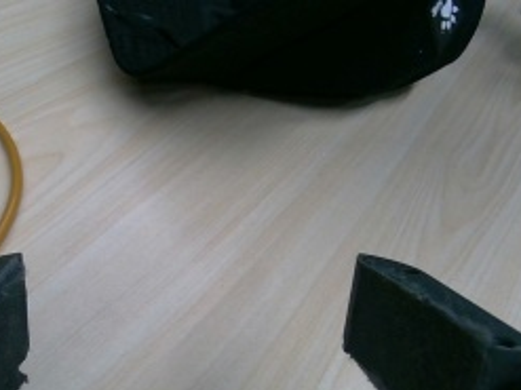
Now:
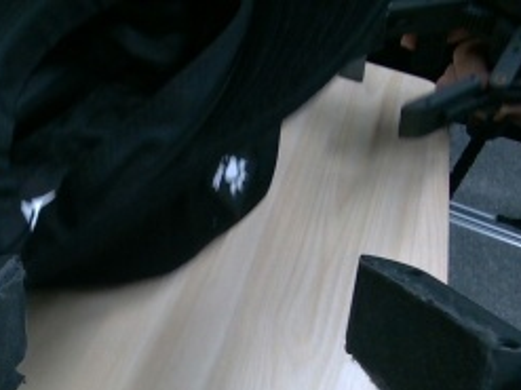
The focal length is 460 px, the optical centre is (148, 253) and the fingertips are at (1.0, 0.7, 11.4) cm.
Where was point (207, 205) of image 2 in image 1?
[420, 33]
